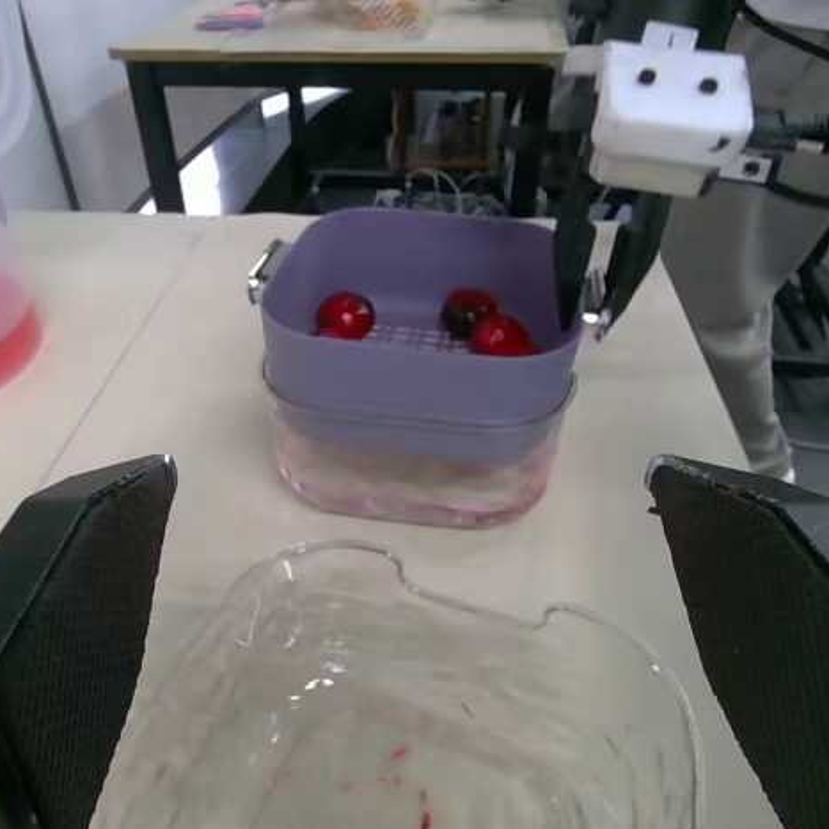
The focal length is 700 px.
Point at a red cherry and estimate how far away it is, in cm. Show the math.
Location: (345, 311)
Endpoints: (316, 315), (373, 315)
Size in the image = 373 - 316 = 57 px
Actual size: about 3.2 cm
Depth = focal length * actual size / size in the image = 700 * 3.2 / 57 = 39.3 cm
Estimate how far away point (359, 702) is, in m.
0.275
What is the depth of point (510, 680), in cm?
27.8
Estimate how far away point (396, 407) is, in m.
0.302
